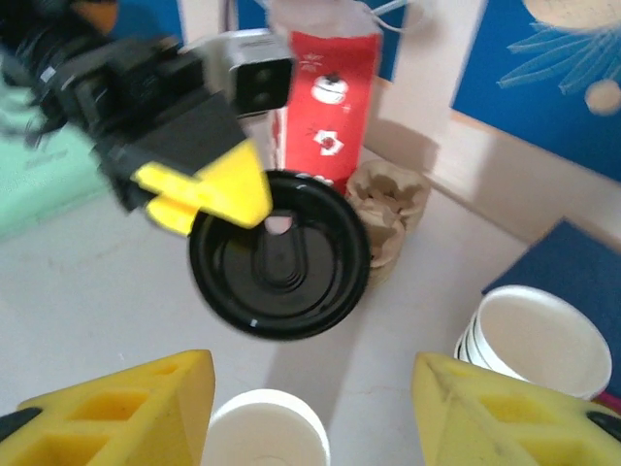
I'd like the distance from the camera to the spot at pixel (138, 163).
Depth: 17.4cm.

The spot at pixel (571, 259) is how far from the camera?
The spot at pixel (571, 259) sits about 45.2cm away.

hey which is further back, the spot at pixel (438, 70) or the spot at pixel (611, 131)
The spot at pixel (438, 70) is the farther one.

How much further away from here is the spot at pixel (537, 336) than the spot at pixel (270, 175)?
Something like 7.0cm.

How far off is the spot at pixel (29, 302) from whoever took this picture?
I'd estimate 44.2cm.

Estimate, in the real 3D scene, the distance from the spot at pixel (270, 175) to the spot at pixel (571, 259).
Looks like 42.5cm.

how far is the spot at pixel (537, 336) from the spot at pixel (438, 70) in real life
Somewhere around 47.7cm.

